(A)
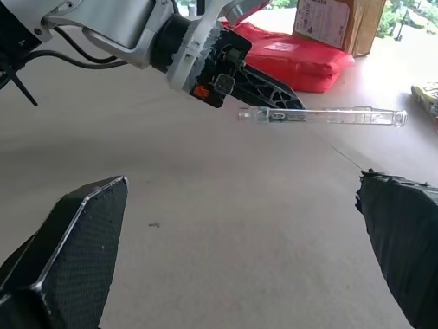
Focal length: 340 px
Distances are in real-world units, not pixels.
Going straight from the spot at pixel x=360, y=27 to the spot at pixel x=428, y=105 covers 171 mm.
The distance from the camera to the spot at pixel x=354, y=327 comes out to 206 mm.
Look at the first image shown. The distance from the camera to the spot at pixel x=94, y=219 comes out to 77 mm.
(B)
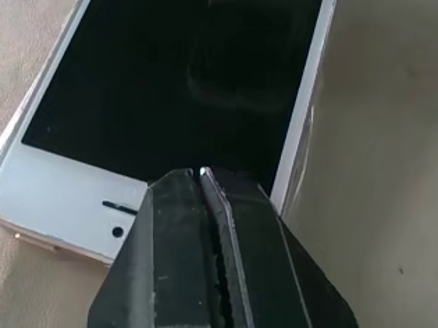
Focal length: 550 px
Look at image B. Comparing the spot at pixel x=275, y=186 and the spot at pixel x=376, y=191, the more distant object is the spot at pixel x=376, y=191.
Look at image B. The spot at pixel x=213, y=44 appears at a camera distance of 124 mm.
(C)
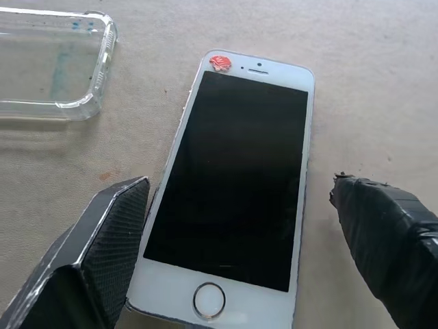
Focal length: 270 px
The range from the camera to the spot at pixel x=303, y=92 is 134 mm.
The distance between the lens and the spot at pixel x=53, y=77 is 129 mm.
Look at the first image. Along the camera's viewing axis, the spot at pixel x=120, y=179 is 98 mm out.
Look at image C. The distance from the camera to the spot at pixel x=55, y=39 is 140 mm.
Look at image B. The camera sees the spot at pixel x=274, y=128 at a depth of 118 mm.
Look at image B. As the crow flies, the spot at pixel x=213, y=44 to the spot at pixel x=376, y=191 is 50 mm.
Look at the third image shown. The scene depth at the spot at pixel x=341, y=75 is 147 mm.
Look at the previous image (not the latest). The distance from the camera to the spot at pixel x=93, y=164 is 111 mm.
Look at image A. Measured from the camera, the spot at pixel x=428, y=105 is 436 mm away.
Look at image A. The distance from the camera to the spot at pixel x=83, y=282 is 70 mm.
